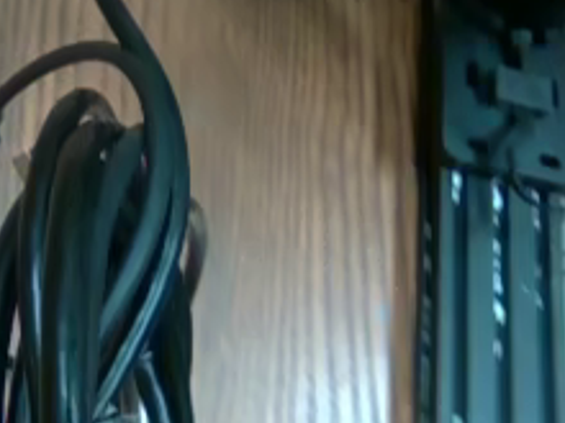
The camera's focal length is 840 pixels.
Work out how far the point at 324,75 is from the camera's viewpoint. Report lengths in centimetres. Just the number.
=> 41.2
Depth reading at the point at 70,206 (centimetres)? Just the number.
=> 10.2
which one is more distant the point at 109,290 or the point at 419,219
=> point at 419,219
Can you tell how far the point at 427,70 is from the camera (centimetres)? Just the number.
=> 42.5
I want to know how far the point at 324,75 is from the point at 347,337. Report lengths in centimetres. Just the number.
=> 12.4
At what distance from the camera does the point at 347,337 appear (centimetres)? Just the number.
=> 37.7
